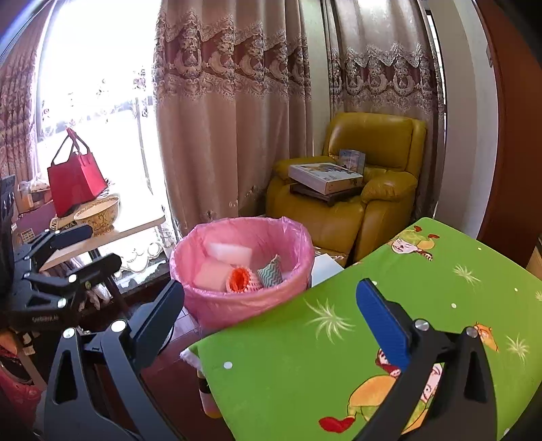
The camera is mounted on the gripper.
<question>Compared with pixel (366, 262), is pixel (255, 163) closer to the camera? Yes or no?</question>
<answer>No.</answer>
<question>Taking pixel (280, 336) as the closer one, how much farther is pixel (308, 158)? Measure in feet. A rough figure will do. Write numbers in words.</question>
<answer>Four feet.</answer>
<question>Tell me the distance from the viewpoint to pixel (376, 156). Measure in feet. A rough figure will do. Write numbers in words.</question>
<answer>Four feet.</answer>
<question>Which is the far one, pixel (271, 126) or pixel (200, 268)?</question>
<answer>Pixel (271, 126).</answer>
